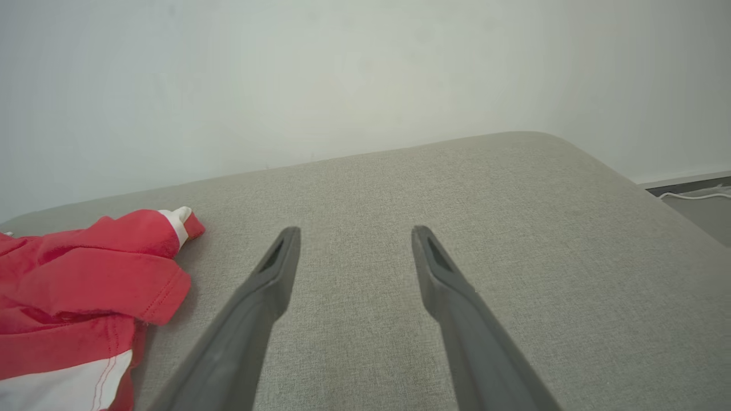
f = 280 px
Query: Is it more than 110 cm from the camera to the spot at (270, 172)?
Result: no
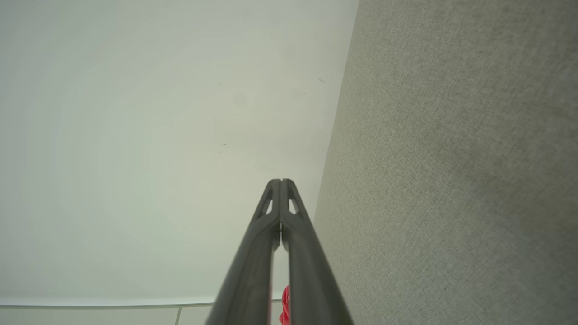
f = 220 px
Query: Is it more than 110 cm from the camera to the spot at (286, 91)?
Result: no
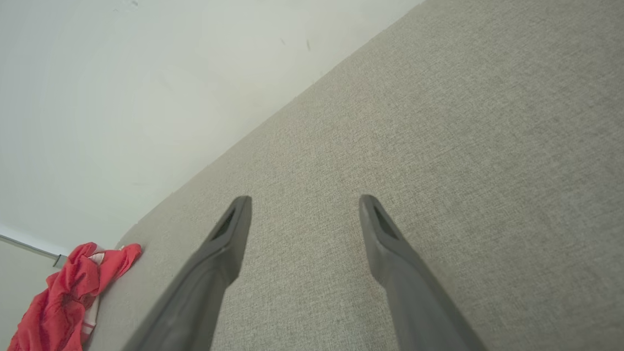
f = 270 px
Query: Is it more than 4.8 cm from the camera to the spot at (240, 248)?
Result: yes
